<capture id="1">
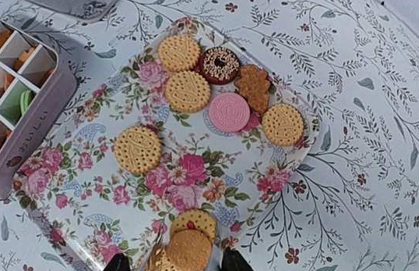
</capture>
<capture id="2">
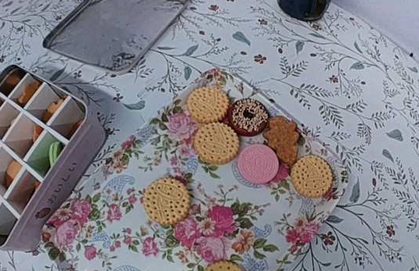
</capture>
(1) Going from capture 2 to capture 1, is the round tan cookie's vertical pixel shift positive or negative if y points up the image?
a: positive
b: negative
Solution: a
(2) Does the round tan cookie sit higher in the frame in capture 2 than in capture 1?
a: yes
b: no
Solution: b
